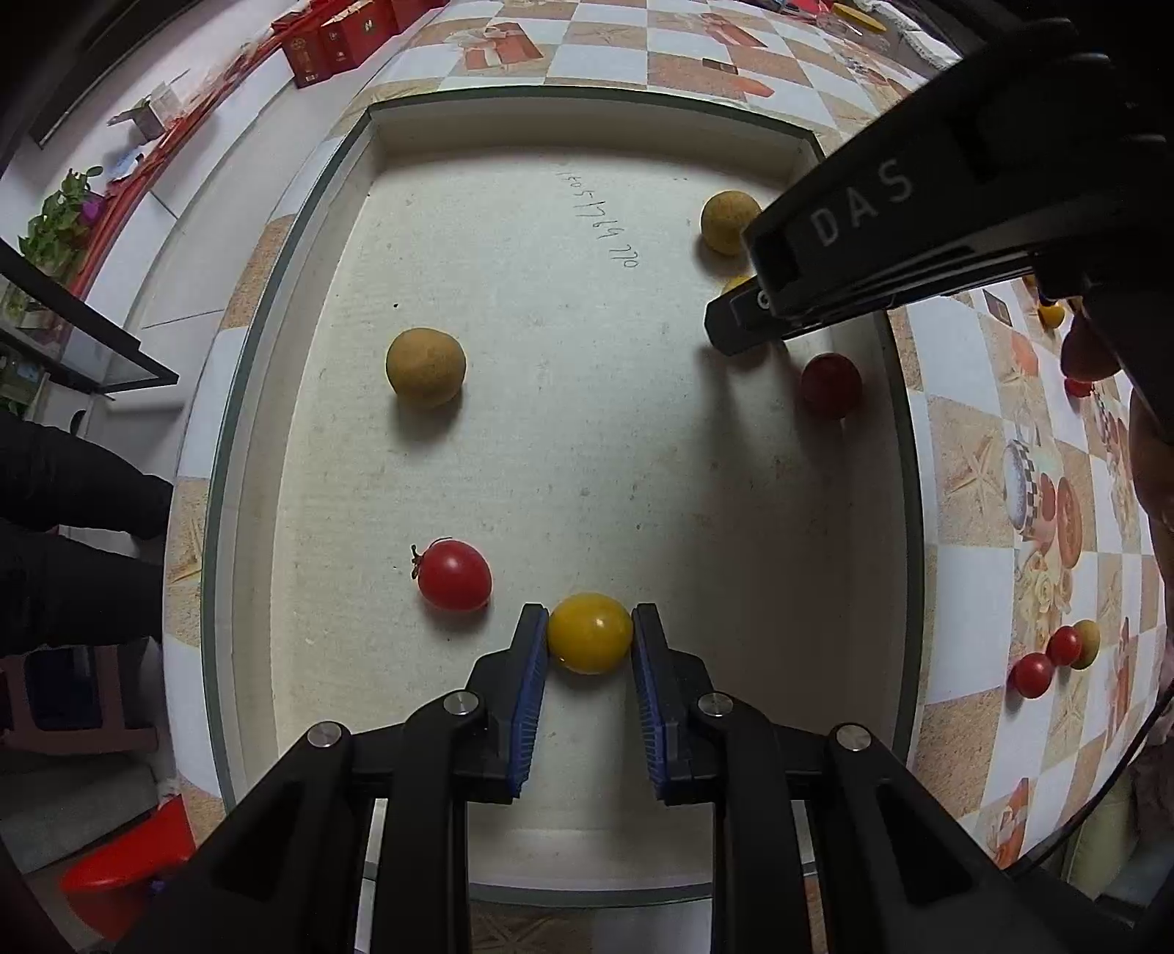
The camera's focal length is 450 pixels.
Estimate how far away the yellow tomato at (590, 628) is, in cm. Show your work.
Physical size: about 2.1 cm
Edge pixels: (590, 592), (590, 675)
Apparent size = 675 - 592 = 83 px
Depth = focal length * physical size / apparent size = 450 * 2.1 / 83 = 11.4 cm
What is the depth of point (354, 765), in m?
0.061
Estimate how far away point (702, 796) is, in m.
0.063
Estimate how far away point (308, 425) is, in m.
0.134
